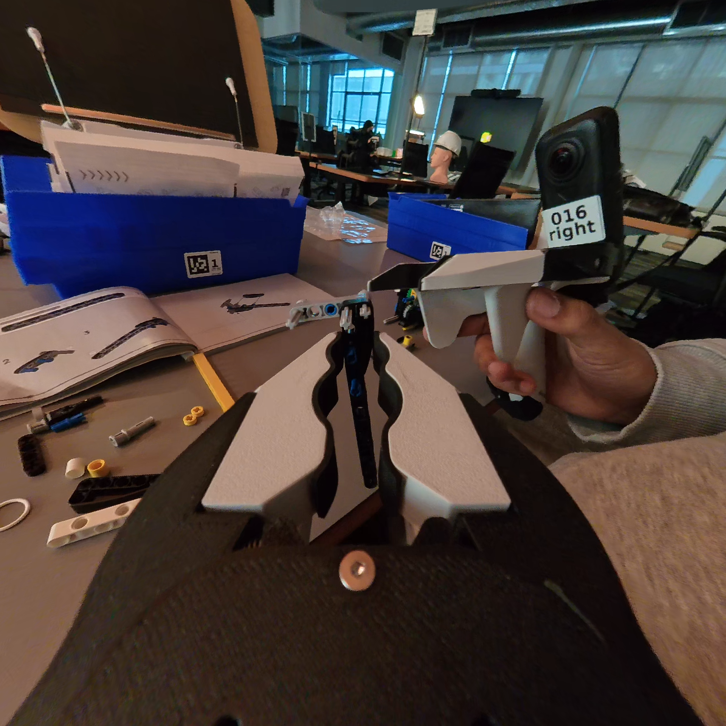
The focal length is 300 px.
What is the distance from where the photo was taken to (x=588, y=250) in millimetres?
158

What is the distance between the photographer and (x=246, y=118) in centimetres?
47.4

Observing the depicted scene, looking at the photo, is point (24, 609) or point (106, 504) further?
point (106, 504)

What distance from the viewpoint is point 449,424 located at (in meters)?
0.084

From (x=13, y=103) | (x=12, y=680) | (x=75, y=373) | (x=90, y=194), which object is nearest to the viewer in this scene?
(x=12, y=680)

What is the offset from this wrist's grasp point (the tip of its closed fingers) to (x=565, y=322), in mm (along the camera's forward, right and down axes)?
(24, 117, -9)

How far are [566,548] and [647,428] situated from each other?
0.740ft

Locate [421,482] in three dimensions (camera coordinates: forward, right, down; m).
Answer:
(0.068, 0.013, 0.027)

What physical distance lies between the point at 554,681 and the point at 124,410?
25.1cm

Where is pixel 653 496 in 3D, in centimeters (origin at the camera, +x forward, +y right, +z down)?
(13.3, 12.7, 5.8)

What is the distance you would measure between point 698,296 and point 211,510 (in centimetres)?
227.1

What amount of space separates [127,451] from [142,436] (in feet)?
0.040

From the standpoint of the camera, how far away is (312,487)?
6.9cm

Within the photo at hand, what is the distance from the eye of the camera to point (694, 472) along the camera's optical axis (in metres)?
0.138

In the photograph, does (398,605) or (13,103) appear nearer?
(398,605)

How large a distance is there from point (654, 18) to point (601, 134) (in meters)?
6.611

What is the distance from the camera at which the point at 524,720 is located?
0.037 m

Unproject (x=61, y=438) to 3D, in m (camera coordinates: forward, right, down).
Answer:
(0.183, -0.181, 0.045)

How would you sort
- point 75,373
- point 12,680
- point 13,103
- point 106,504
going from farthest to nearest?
point 13,103 > point 75,373 > point 106,504 > point 12,680

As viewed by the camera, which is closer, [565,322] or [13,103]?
[565,322]

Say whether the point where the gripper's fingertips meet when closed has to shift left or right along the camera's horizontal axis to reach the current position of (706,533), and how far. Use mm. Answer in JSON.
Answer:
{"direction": "right", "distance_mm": 126}

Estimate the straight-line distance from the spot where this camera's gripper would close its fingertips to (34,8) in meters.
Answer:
0.554

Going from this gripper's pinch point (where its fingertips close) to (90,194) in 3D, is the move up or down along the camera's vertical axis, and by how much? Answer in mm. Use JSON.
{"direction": "up", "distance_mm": 129}

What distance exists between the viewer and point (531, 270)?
151 millimetres

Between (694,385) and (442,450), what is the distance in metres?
0.239

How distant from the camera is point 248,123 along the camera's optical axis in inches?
18.79

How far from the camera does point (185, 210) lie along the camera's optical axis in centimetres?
31.4
